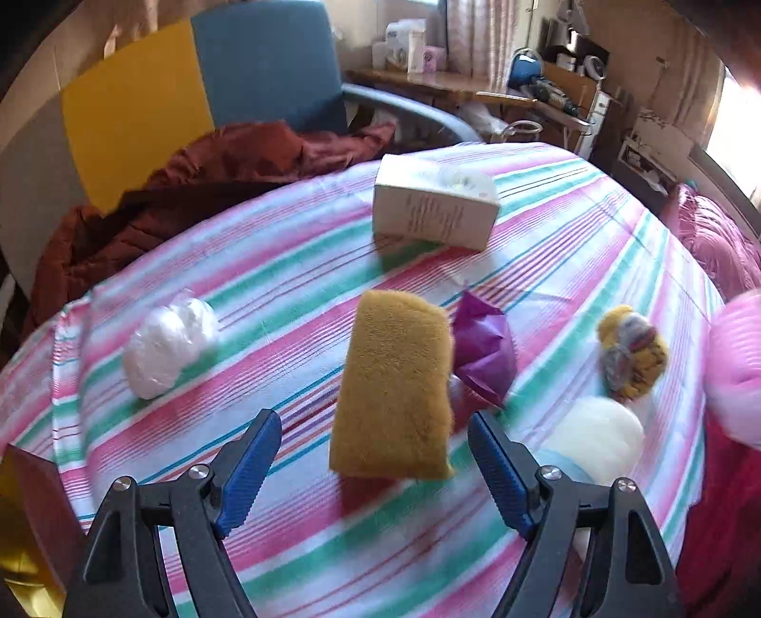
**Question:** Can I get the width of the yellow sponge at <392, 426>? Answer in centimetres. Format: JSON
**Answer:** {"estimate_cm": 4}

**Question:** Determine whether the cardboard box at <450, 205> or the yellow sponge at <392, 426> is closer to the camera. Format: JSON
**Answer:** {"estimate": "yellow sponge"}

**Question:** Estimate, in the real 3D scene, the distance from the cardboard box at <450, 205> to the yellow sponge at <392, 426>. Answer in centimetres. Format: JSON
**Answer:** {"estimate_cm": 17}

